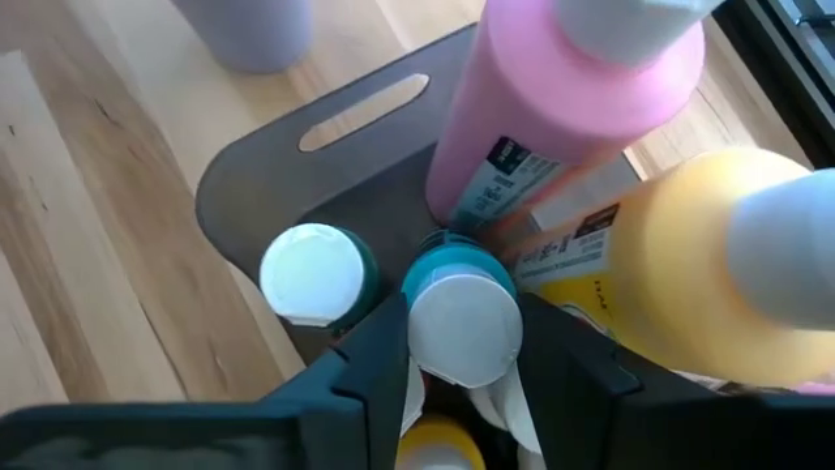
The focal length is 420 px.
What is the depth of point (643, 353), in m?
0.092
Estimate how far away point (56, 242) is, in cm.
20.1
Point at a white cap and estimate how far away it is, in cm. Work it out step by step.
Location: (780, 230)
Endpoints: (780, 184), (780, 321)
Span in the image = 321 − 184 = 137 px
Real span ≈ 2.3 cm
Depth = focal length × real span ÷ span in the image = 420 × 2.3 ÷ 137 = 7.1 cm
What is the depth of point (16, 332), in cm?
19.3
